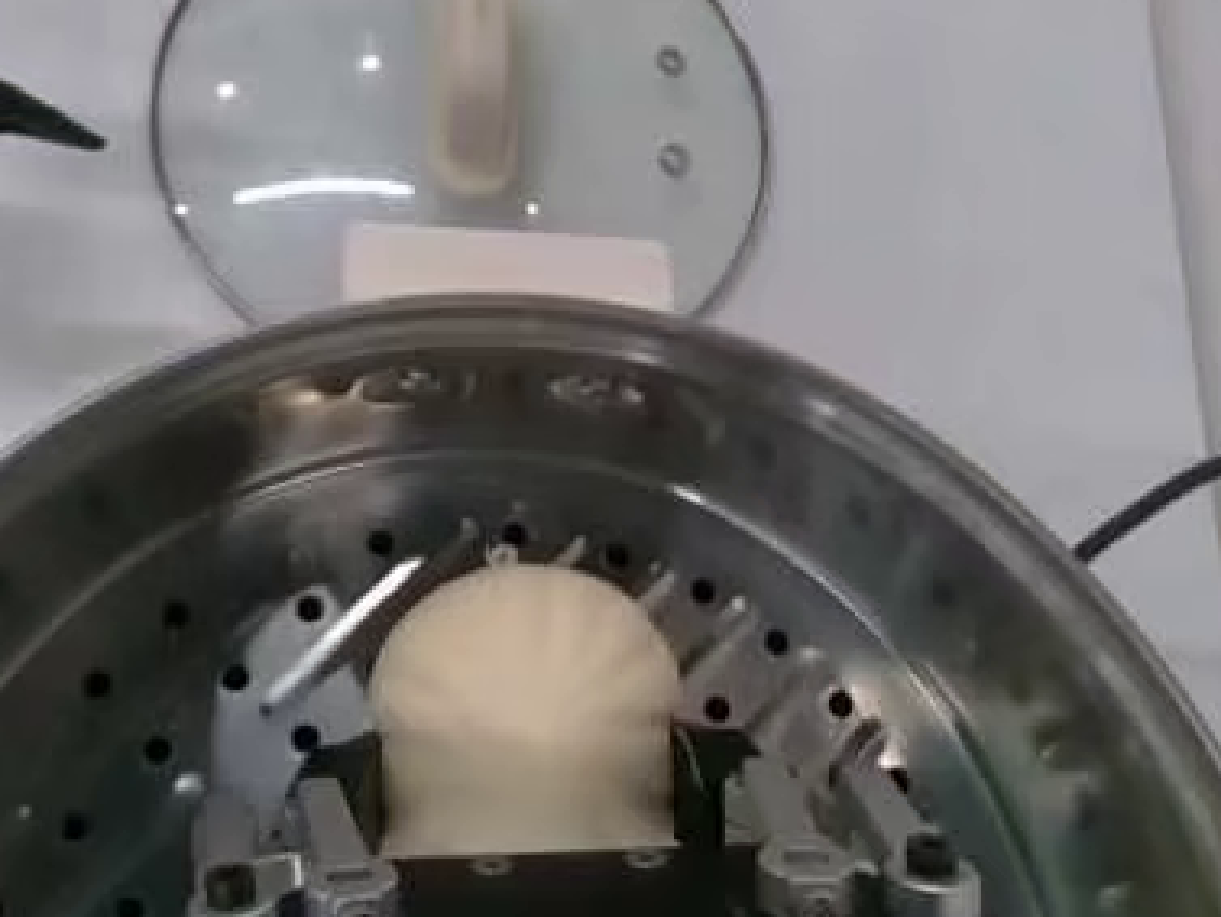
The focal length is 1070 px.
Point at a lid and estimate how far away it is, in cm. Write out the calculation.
Position in the image: (306, 102)
Endpoints: (153, 110), (758, 101)
Size in pixels = sqrt((758 - 153)^2 + (110 - 101)^2) = 605 px
Physical size: about 27.6 cm
Depth = focal length * physical size / size in pixels = 1070 * 27.6 / 605 = 48.8 cm
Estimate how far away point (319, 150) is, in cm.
47.2
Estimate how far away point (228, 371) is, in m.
0.219
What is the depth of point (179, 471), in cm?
24.0
